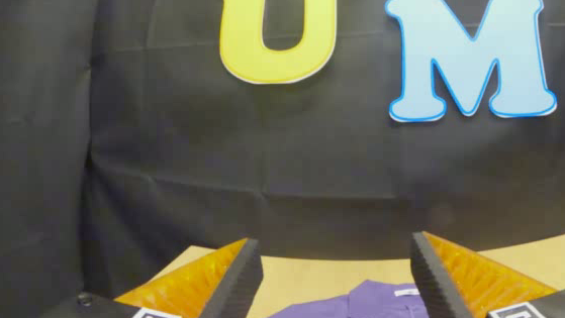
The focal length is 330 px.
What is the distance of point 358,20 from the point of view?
68.3cm

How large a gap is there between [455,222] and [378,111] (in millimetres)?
358

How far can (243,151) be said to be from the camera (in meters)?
0.835

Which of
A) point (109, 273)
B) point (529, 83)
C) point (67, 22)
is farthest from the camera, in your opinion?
point (109, 273)

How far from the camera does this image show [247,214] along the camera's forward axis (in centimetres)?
85.7

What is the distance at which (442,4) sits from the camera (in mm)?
590

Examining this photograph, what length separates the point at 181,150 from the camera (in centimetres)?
90.1

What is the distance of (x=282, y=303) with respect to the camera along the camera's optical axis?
60.9 centimetres

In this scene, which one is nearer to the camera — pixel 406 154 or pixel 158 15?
pixel 406 154

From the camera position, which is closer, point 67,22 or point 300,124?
point 300,124

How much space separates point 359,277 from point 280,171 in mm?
347

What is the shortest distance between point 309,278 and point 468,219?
398 millimetres

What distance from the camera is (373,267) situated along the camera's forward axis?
0.723 metres

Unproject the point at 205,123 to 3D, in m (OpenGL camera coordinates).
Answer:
(-0.211, 0.102, -0.863)

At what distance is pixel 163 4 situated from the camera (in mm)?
882

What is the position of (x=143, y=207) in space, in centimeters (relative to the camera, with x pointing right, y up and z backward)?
(-45.7, -19.8, -98.9)

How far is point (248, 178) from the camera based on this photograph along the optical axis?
84.0cm

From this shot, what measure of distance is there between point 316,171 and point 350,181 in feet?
0.276

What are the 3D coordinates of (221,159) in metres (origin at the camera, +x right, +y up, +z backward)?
(-0.162, -0.004, -0.858)

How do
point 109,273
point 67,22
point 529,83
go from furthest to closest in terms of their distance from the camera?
point 109,273 → point 67,22 → point 529,83

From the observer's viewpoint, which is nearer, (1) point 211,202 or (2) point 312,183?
(2) point 312,183

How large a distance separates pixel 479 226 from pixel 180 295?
2.491 ft

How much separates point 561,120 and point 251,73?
79.1 cm
